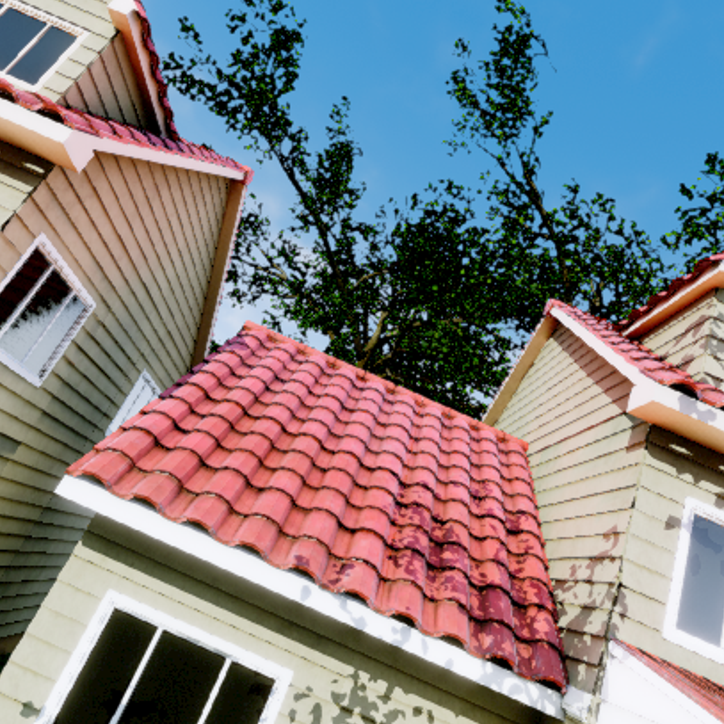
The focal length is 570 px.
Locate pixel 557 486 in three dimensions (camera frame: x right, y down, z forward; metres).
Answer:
(2.70, 1.70, 7.85)

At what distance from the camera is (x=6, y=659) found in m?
10.7

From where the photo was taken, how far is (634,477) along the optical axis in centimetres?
595

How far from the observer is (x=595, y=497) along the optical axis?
666cm

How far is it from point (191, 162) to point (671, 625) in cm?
848

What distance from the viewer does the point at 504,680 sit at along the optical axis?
5.50 m

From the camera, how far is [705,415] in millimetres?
5636

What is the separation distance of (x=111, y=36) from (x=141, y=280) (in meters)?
3.72

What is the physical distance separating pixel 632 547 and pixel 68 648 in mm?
5514

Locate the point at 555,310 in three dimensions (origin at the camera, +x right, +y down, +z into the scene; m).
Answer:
(3.65, -0.98, 10.54)

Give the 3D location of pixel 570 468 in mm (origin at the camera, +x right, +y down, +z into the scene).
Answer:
(2821, 1429, 7687)

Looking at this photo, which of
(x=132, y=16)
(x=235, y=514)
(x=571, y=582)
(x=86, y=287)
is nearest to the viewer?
(x=235, y=514)

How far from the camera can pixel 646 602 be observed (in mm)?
5477

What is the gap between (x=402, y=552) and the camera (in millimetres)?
6296

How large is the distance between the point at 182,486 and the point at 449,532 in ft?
10.2

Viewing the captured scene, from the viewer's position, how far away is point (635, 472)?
5.97 m

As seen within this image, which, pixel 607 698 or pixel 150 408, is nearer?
pixel 607 698

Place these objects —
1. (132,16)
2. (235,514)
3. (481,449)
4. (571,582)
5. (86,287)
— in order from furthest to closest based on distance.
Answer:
(481,449) > (86,287) > (132,16) > (571,582) > (235,514)

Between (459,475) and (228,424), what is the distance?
3252 mm

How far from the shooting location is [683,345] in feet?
22.8

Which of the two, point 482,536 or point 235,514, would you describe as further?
point 482,536

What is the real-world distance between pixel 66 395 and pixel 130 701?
4.78 metres

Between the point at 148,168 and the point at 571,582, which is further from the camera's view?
the point at 148,168
